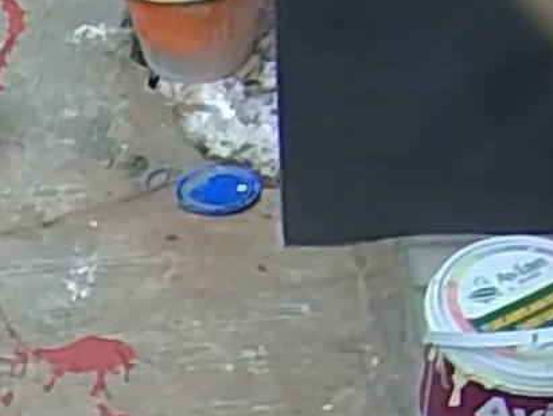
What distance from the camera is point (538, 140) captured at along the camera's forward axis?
1.31m

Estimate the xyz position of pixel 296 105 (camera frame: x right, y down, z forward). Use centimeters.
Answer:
(2.4, -12.7, 130.7)

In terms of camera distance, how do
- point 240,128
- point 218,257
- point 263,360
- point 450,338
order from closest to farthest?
point 450,338 → point 263,360 → point 218,257 → point 240,128

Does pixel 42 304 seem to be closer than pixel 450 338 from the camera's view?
No

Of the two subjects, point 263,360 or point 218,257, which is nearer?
point 263,360

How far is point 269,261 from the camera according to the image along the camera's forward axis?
53.38 inches

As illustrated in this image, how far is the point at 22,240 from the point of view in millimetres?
1431

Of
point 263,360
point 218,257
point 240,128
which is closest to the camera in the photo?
point 263,360

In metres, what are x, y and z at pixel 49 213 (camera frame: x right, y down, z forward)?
(-0.330, 0.007, 1.486)

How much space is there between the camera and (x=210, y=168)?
5.053 feet

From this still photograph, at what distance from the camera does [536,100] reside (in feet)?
4.19

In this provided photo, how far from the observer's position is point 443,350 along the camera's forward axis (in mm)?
967

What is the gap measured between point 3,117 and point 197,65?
365mm

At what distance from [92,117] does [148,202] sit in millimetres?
258

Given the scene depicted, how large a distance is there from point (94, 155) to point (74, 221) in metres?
0.18

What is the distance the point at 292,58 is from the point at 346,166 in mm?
171

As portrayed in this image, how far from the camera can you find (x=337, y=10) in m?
1.21

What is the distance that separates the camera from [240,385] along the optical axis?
119.2cm

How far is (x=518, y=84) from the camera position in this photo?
1.27m

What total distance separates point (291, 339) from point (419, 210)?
0.842 feet

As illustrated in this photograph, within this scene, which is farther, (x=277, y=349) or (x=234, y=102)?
(x=234, y=102)

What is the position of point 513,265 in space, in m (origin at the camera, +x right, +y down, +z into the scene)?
(0.231, 0.057, 1.033)

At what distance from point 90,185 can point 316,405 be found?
0.55m
